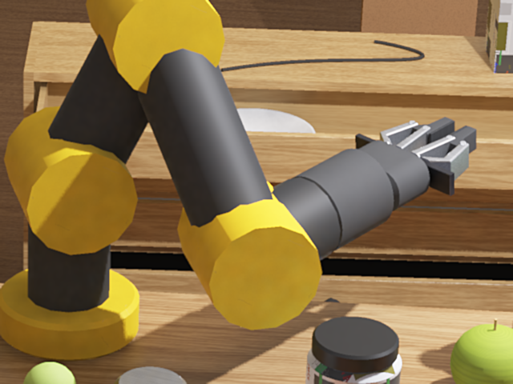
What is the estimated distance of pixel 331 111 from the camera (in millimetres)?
3216

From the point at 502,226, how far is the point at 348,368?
1558 millimetres

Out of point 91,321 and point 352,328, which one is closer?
point 352,328

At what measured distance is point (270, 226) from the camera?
5.971ft

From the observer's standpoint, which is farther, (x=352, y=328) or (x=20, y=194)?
(x=20, y=194)

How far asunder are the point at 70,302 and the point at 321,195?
9.27 inches

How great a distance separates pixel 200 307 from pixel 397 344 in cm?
36.3

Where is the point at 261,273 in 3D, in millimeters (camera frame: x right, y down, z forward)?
(4, 63, 1835)

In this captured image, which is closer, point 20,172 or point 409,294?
point 20,172

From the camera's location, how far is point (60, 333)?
1946 millimetres

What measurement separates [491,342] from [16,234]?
1.86 metres

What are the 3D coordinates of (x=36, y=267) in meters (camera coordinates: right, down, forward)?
(-0.183, 0.063, 1.959)

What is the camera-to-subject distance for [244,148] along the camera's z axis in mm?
1873

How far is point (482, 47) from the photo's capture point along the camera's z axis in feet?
10.81

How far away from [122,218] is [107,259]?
0.06 metres

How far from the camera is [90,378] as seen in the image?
6.360 ft

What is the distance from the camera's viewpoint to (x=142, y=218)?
10.582 ft

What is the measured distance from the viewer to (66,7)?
4561 millimetres

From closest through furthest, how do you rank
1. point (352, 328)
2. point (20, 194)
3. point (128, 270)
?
point (352, 328), point (20, 194), point (128, 270)

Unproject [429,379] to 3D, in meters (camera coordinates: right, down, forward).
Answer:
(0.144, 0.156, 1.960)

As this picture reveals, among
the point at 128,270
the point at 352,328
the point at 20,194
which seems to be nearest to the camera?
the point at 352,328

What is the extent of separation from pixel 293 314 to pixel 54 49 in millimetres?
1424

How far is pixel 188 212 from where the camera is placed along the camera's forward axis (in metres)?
1.88
